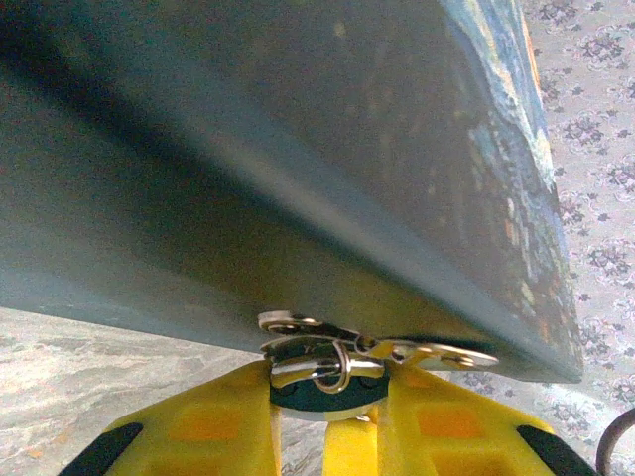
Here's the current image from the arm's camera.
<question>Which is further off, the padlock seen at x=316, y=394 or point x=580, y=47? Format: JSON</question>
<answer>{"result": "point x=580, y=47"}</answer>
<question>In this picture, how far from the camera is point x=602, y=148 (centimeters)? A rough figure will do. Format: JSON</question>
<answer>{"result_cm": 54}</answer>
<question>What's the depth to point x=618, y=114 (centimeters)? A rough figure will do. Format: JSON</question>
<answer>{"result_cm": 53}</answer>
